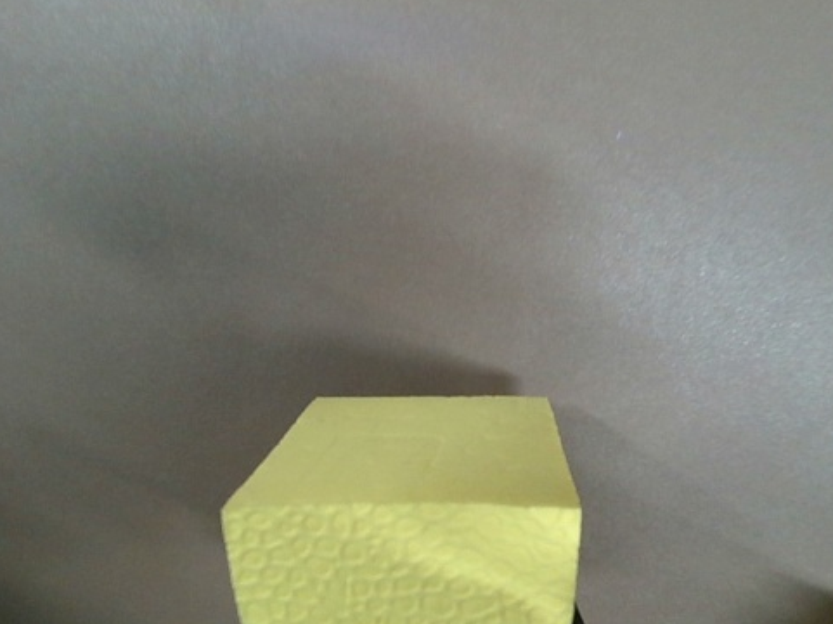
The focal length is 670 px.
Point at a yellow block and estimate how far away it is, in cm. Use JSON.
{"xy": [404, 534], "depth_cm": 10.9}
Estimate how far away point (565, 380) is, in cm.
18.6
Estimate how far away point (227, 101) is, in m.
0.18
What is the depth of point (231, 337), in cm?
18.8
